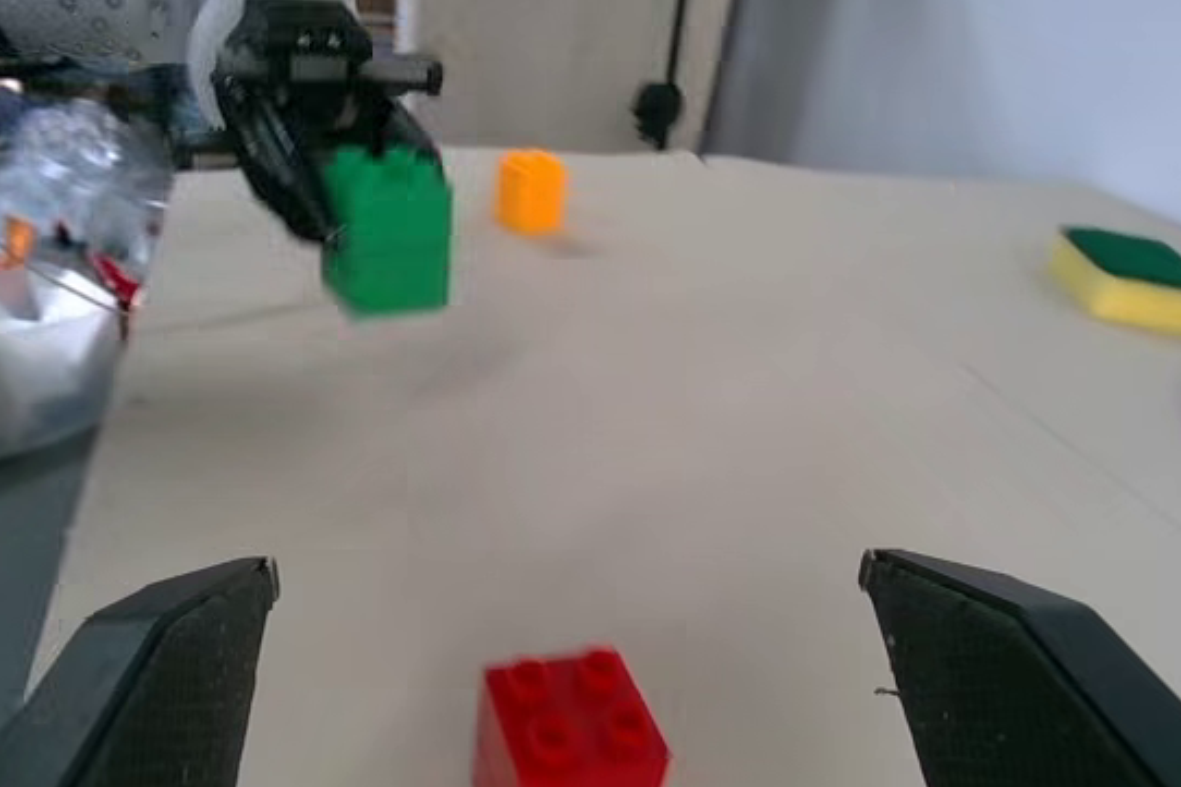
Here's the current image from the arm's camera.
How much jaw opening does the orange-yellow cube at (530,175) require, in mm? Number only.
42

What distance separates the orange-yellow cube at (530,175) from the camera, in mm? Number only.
515

